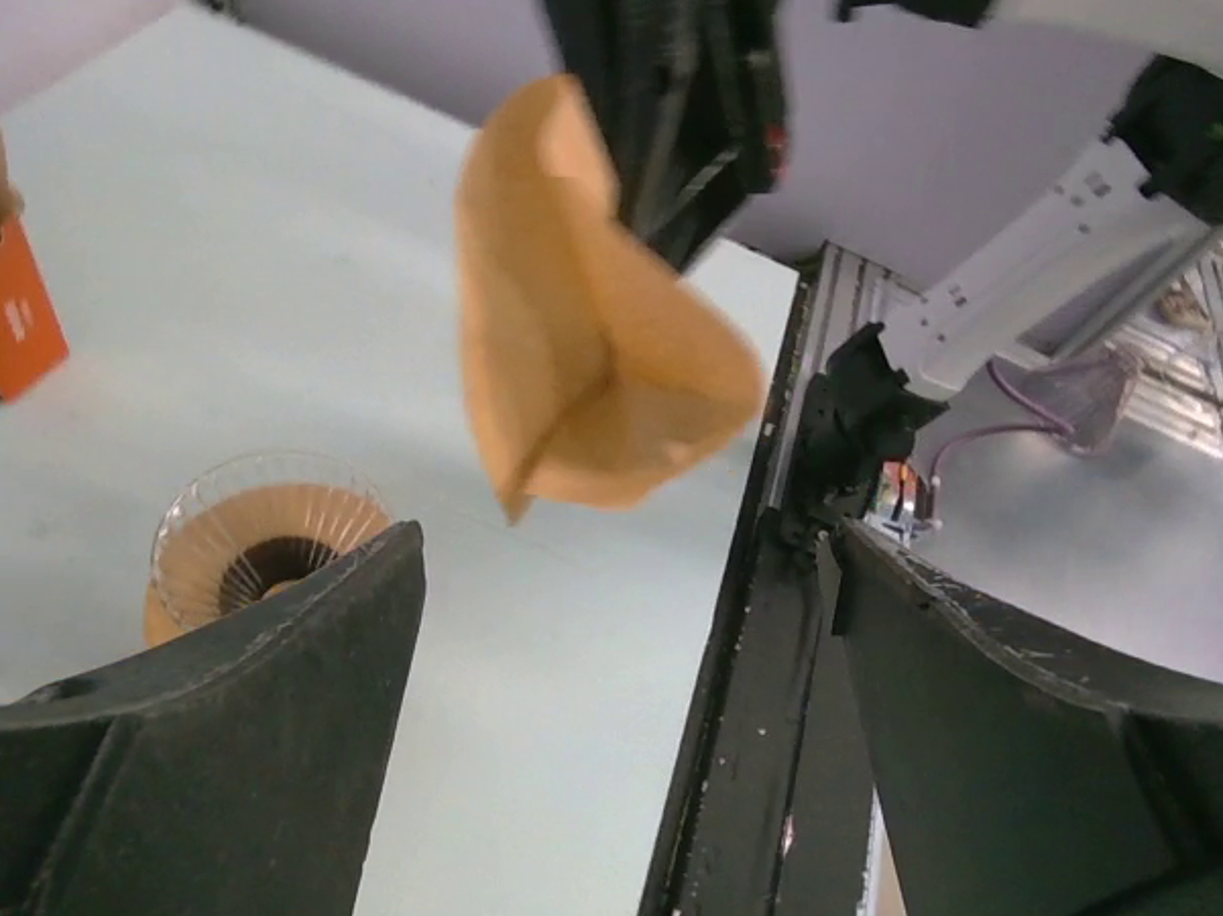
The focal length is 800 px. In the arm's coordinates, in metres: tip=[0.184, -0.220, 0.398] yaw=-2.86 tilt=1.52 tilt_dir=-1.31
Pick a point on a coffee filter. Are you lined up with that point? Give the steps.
Coffee filter: pixel (580, 347)
Spot straight below the gripper: (459, 868)
Gap right in the picture ≈ -0.005 m (measured in the arm's xy plane; from this camera angle, the point appears right of the landing spot)
Gap up in the picture ≈ 0.075 m
Picture right, in the arm's axes = (cos(yaw), sin(yaw)) = (cos(-2.86), sin(-2.86)) = (-0.961, -0.278)
Picture up, in the arm's axes = (-sin(yaw), cos(yaw)) = (0.278, -0.961)
Move = gap right · picture right + gap up · picture up = -0.005 · (-0.961, -0.278) + 0.075 · (0.278, -0.961) = (0.026, -0.071) m
New position = tip + move = (0.184, -0.220) + (0.026, -0.071) = (0.210, -0.291) m
Length of the move = √(0.026² + (-0.071)²) = 0.076 m
Lined up (within 0.02 m)? 0.076 ≥ 0.02, so no
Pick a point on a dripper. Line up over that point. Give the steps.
Dripper: pixel (265, 546)
Spot straight below the gripper: (459, 868)
Gap right in the picture ≈ -0.119 m
Gap up in the picture ≈ 0.115 m
Picture right, in the arm's axes = (cos(yaw), sin(yaw)) = (cos(-2.86), sin(-2.86)) = (-0.961, -0.278)
Picture up, in the arm's axes = (-sin(yaw), cos(yaw)) = (0.278, -0.961)
Move = gap right · picture right + gap up · picture up = -0.119 · (-0.961, -0.278) + 0.115 · (0.278, -0.961) = (0.146, -0.077) m
New position = tip + move = (0.184, -0.220) + (0.146, -0.077) = (0.330, -0.297) m
Length of the move = √(0.146² + (-0.077)²) = 0.165 m
Lined up already (within 0.02 m)? 0.165 ≥ 0.02, so no
